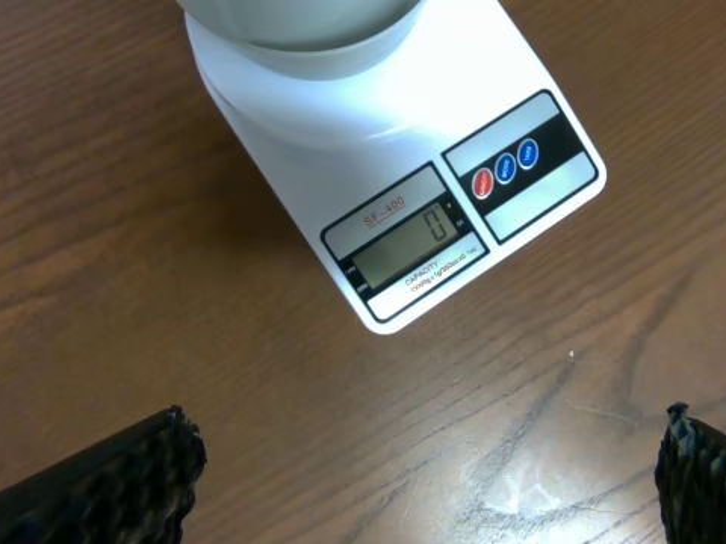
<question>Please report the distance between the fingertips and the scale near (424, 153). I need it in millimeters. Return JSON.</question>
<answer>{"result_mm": 179}</answer>
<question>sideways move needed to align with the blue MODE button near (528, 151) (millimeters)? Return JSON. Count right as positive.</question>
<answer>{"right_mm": 49}</answer>
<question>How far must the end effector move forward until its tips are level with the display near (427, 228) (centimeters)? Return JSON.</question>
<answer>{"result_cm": 16.2}</answer>
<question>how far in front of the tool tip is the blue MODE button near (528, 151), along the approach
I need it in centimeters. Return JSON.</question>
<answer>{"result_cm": 18.6}</answer>
